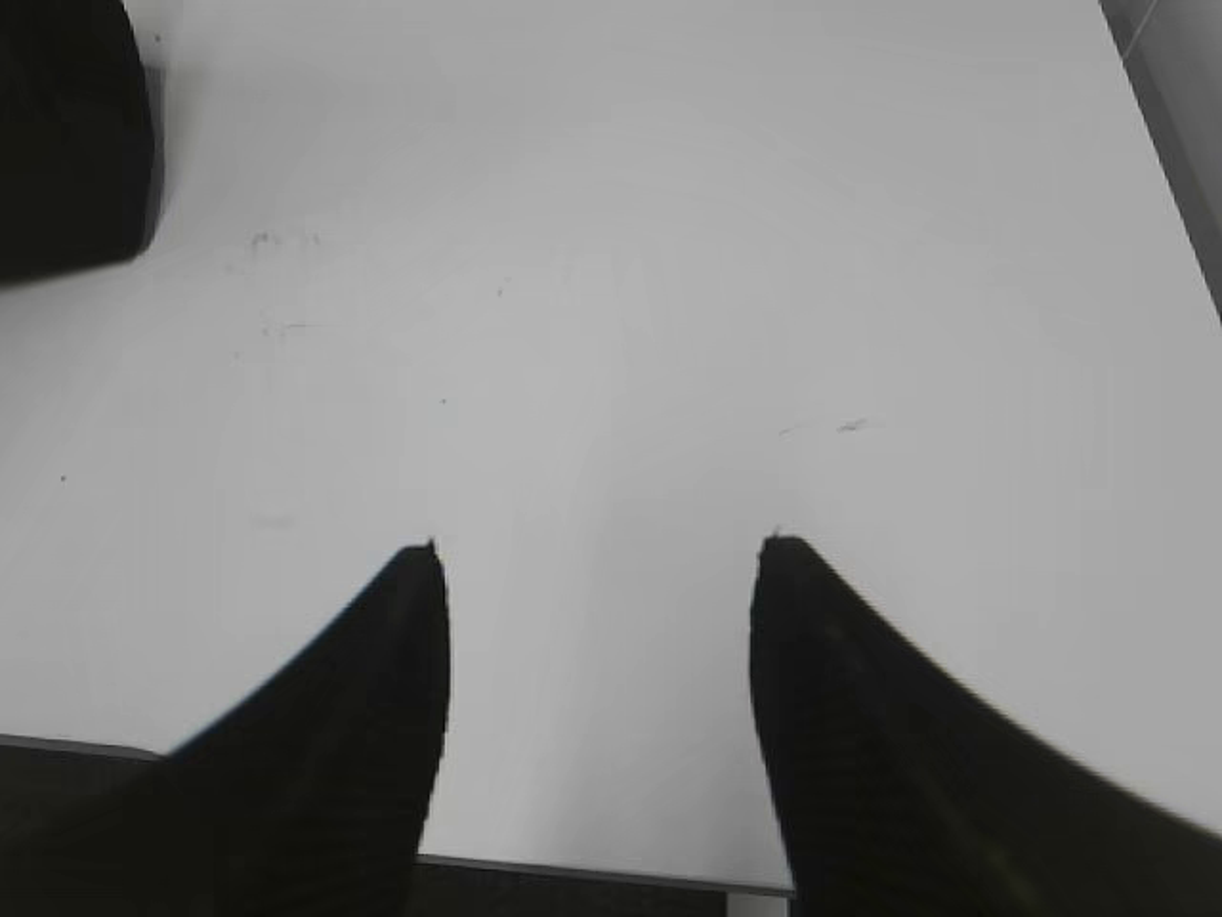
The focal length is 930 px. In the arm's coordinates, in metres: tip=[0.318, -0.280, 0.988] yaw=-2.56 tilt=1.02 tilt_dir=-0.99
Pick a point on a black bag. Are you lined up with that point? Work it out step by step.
Black bag: at (67, 134)
Going straight down, the gripper lands at: (591, 890)
Offset right in the picture ≈ -0.229 m
Offset up in the picture ≈ 0.296 m
Picture right, in the arm's axes = (cos(yaw), sin(yaw)) = (cos(-2.56), sin(-2.56)) = (-0.836, -0.549)
Picture up, in the arm's axes = (-sin(yaw), cos(yaw)) = (0.549, -0.836)
Move = offset right · picture right + offset up · picture up = -0.229 · (-0.836, -0.549) + 0.296 · (0.549, -0.836) = (0.354, -0.122) m
Goal = tip + move = (0.318, -0.280) + (0.354, -0.122) = (0.672, -0.402) m
Length of the move = √(0.354² + (-0.122)²) = 0.374 m
Lined up (within 0.02 m)? 0.374 ≥ 0.02, so no
